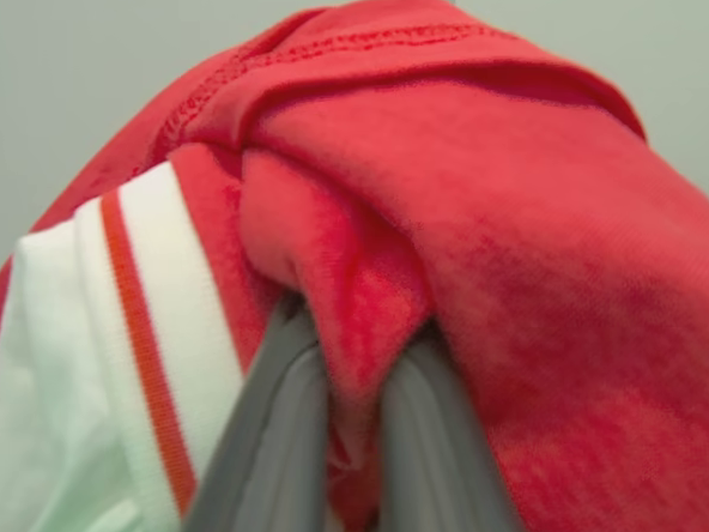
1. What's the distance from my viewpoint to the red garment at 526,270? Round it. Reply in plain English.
7 cm, roughly.
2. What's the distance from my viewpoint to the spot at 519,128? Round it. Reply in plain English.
9 cm, roughly.
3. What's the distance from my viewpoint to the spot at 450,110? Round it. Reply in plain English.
9 cm, roughly.
